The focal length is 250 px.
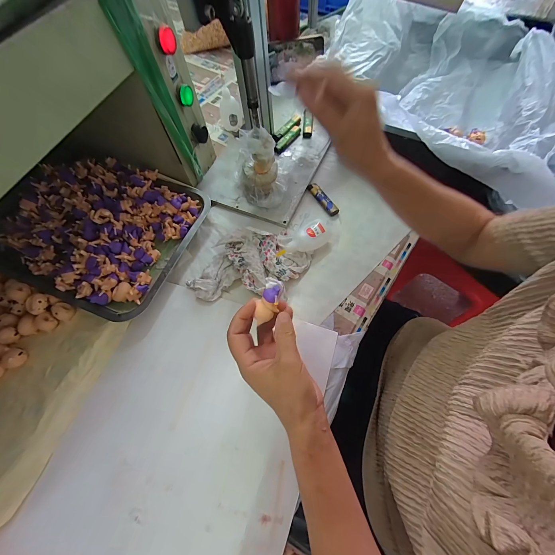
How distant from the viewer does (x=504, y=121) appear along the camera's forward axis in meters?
0.439

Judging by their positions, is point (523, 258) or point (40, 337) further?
point (40, 337)

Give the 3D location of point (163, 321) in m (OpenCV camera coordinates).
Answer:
(-0.174, 0.067, 0.378)

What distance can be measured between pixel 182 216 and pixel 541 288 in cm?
48.7

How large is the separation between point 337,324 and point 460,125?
47.5 centimetres

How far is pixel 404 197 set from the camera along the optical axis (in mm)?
312

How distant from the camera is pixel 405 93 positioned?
0.505 meters

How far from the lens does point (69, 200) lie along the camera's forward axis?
1.362 ft

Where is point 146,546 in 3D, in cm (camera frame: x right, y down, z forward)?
(-14.1, 28.8, 26.6)

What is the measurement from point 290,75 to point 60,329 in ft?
2.365

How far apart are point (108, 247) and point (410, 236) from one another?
49.4cm

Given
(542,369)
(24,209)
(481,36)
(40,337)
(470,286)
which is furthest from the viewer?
(470,286)

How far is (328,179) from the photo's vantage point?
477 millimetres

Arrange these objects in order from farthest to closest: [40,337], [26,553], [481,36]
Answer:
1. [481,36]
2. [40,337]
3. [26,553]

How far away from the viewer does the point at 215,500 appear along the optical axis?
11.20 inches

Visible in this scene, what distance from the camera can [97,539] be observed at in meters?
0.271

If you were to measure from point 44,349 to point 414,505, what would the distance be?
519 mm

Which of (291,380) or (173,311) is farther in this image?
(173,311)

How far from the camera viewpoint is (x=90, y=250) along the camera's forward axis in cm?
38.1

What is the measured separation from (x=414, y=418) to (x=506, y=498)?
0.549 feet

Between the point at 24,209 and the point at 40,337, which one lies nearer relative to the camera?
the point at 40,337

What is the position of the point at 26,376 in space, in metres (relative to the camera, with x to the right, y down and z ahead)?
(-0.351, 0.138, 0.347)

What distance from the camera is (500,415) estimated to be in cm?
16.7
